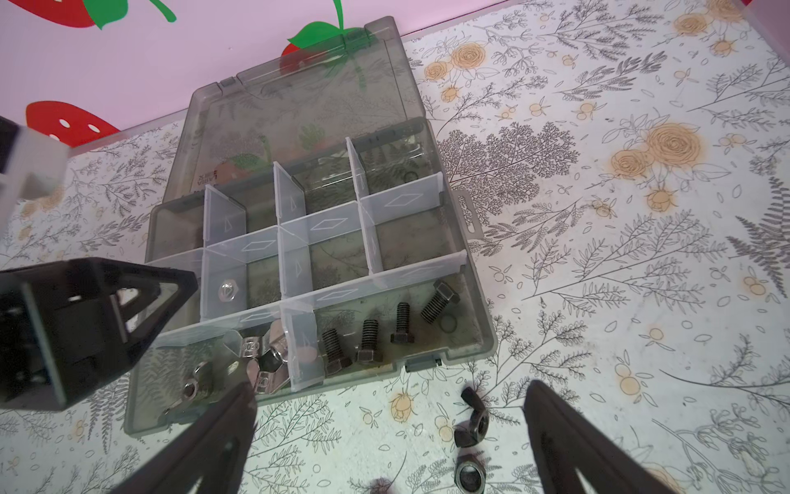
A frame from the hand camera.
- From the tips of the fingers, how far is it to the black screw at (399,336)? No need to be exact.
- 0.13 metres.
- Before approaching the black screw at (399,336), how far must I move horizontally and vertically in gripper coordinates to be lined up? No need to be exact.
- 0.01 metres right, 0.08 metres down.
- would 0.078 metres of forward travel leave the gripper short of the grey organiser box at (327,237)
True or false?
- True.
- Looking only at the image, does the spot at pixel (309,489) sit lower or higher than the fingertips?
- Lower.
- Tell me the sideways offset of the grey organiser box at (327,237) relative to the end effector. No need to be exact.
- 0.06 metres left.
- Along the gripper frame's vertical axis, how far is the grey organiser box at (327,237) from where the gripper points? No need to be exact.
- 0.04 metres down.
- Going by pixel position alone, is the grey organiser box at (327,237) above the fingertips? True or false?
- True.
